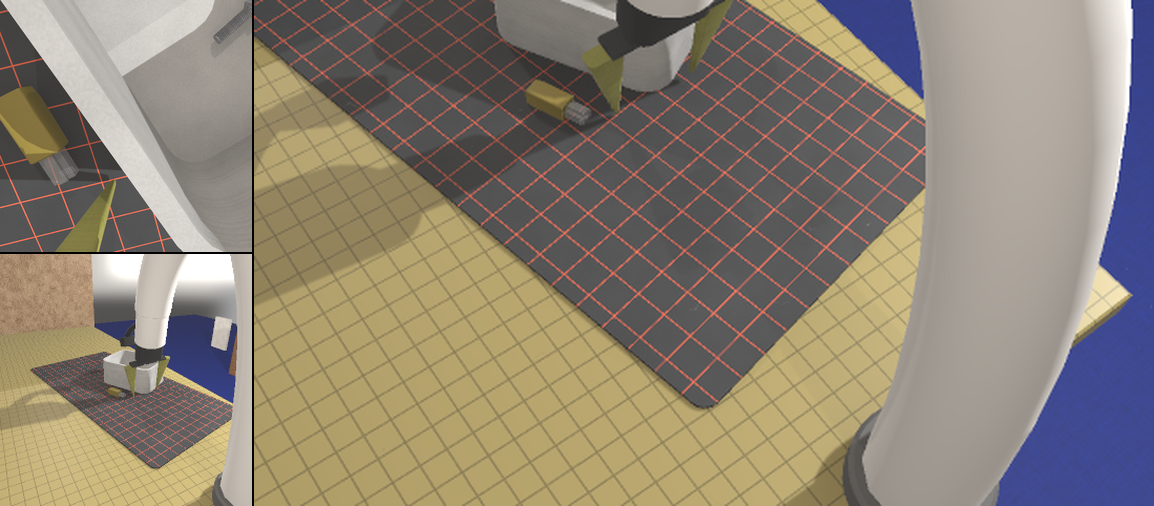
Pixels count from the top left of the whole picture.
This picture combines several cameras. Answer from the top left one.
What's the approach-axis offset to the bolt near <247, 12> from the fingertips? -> 1.3 centimetres
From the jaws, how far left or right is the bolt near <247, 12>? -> right by 2.9 centimetres
